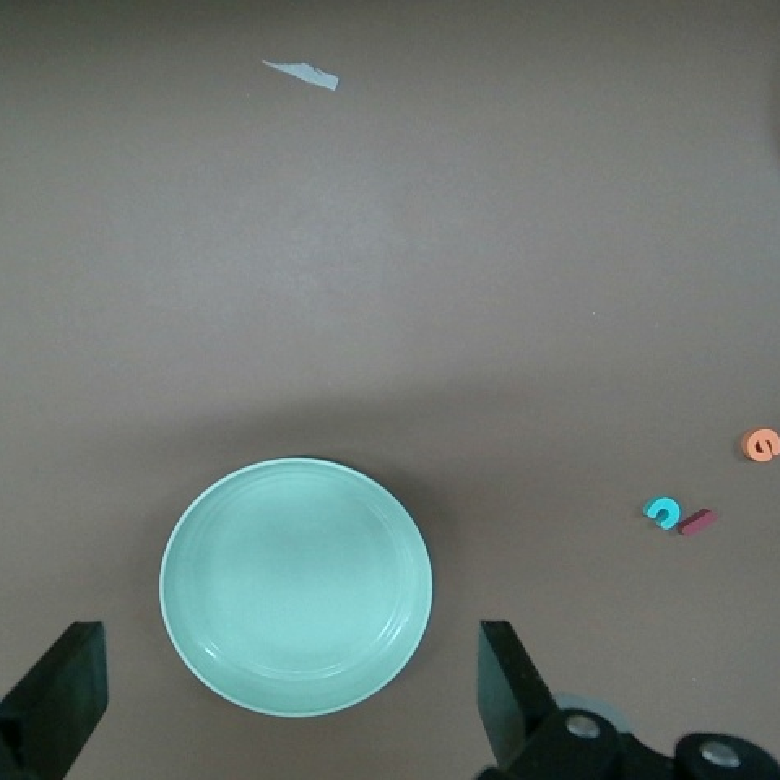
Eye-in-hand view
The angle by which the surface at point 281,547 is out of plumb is 89 degrees.
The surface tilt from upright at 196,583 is 63 degrees.
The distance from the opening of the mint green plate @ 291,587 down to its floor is 2 cm.
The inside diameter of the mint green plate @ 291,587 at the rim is 19 cm.
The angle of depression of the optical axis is 81 degrees.
